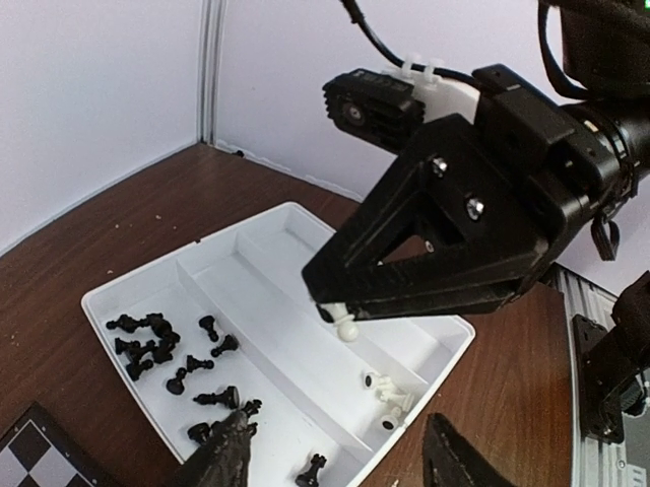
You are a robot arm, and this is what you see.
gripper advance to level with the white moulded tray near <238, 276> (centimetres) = 25.8
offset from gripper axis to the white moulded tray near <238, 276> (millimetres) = left: 109, down: 87
